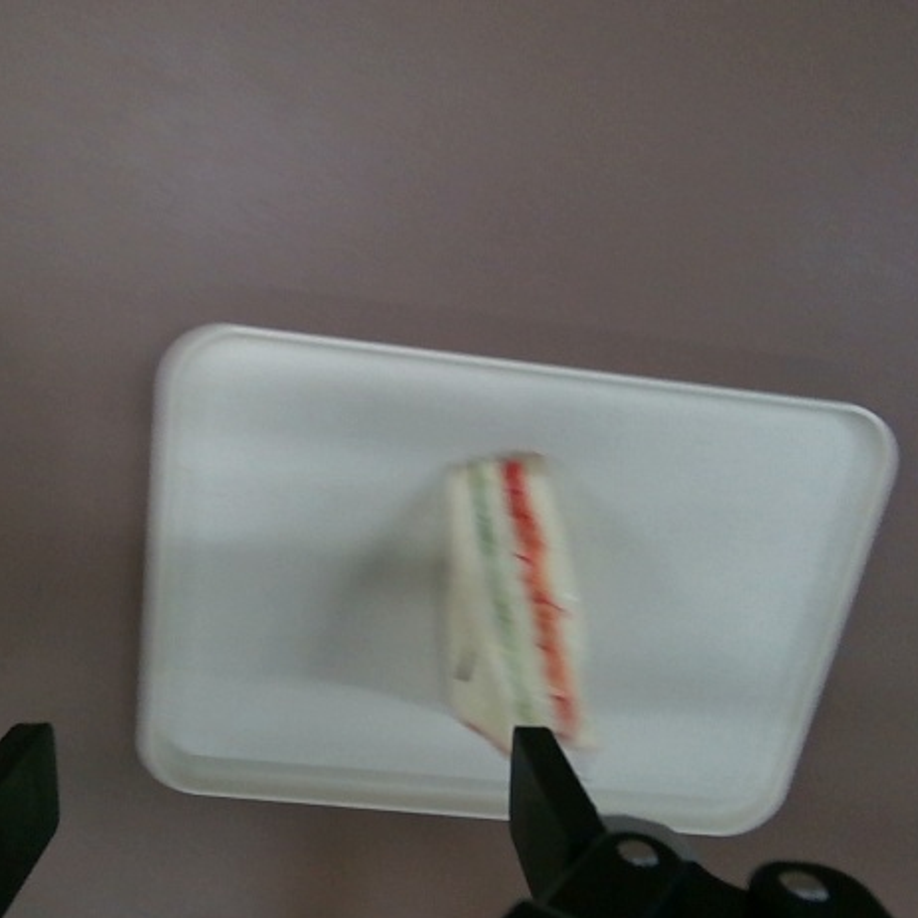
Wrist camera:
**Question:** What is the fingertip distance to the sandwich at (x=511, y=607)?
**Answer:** Approximately 20 centimetres.

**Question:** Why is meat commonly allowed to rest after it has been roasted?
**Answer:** Resting helps the meat retain its juices when it is carved.

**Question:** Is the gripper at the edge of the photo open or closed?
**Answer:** The gripper is open.

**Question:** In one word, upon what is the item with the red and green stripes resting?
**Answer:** Tray

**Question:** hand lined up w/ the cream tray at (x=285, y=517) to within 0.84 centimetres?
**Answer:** nope

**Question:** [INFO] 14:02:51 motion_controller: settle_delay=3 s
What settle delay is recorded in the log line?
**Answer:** 3 s

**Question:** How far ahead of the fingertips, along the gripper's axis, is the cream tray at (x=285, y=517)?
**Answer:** Roughly 24 centimetres ahead of the tips.

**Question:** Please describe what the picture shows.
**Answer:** The picture shows a wedge-shaped sandwich with red and green layers on a white tray, which lies on a brownish surface with black gripper fingers visible at the lower edge.

